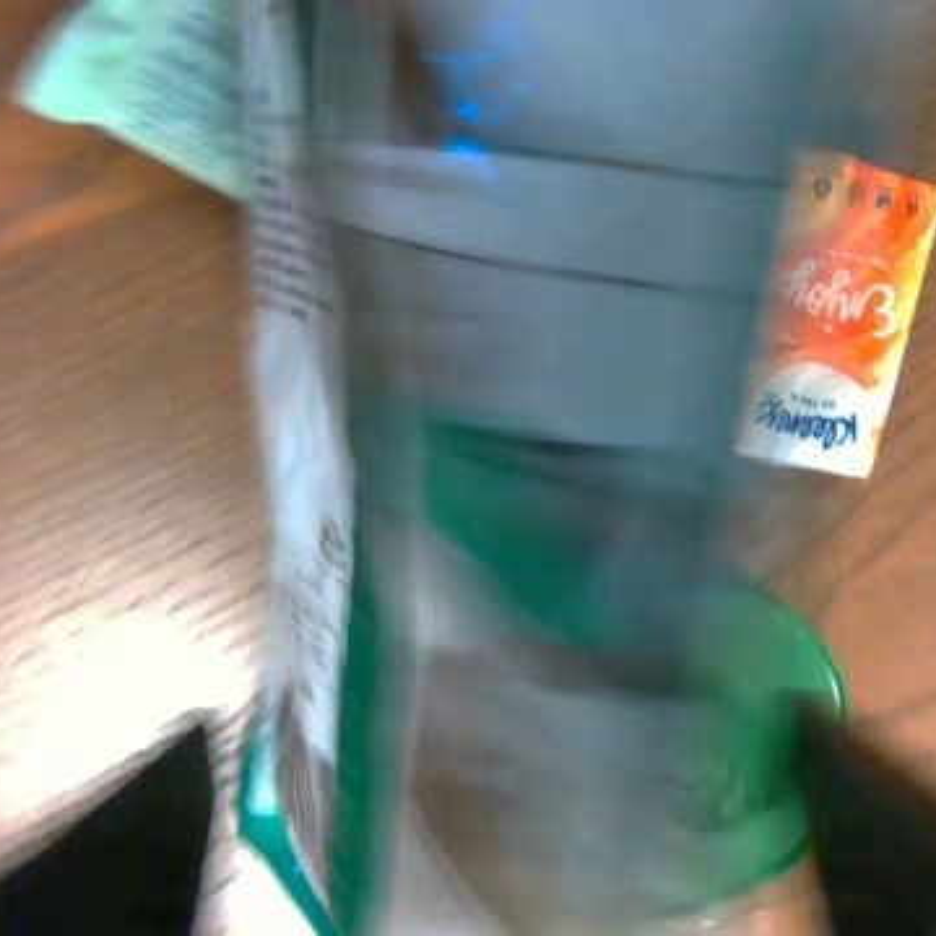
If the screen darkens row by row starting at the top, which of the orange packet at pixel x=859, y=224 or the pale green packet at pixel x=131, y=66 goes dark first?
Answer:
the pale green packet
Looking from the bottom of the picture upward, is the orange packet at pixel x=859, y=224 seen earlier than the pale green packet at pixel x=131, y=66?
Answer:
yes
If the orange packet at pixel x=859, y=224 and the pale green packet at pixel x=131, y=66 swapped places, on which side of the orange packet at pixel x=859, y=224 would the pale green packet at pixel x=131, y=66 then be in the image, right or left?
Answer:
right
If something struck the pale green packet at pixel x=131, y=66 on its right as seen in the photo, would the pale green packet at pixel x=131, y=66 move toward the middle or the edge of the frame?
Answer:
the edge
